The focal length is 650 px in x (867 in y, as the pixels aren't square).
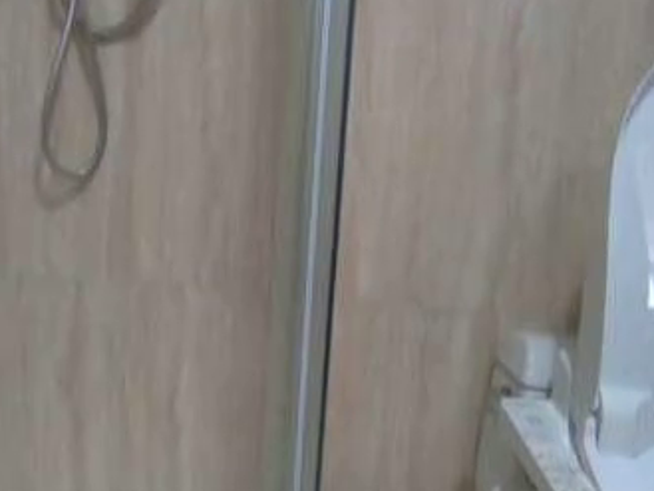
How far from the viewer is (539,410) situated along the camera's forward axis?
1.117 m

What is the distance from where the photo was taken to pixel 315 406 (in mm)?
902

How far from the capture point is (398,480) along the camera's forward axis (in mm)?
1335

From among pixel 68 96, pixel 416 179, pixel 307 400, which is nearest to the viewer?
pixel 307 400

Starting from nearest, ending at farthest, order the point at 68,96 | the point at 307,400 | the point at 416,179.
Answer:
1. the point at 307,400
2. the point at 68,96
3. the point at 416,179

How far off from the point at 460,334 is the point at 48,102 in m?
0.863

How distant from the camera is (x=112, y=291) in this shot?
1219mm

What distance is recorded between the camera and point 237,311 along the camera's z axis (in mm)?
1257

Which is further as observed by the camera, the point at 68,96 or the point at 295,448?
the point at 68,96

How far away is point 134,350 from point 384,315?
0.498 m

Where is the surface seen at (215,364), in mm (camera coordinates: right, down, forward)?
(-218, 175, 1257)

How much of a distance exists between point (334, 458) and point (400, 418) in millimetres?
147

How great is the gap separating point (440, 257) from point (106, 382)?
2.245ft

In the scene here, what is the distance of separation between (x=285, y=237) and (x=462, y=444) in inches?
19.42

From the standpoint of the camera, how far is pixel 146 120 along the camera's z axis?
120.7 centimetres

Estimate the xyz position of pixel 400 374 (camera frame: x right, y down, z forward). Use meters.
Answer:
(0.148, 0.196, 1.322)

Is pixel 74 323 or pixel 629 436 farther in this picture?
pixel 74 323

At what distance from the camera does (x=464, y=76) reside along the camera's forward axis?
4.261 feet

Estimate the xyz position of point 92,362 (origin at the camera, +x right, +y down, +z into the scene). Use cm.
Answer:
(-45.6, 17.0, 122.2)

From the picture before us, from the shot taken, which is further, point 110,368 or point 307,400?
point 110,368

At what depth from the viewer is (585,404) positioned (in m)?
1.054

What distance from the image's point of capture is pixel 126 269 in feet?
4.004

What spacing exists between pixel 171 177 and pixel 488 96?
0.617m
